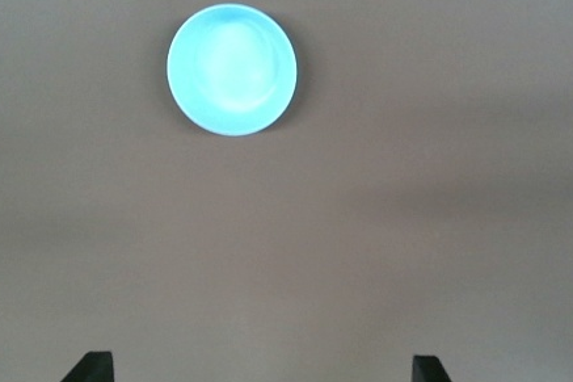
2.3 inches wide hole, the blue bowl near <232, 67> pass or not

no

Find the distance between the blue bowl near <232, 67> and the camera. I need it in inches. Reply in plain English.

From where the picture was taken, the blue bowl near <232, 67> is about 20.2 inches away.

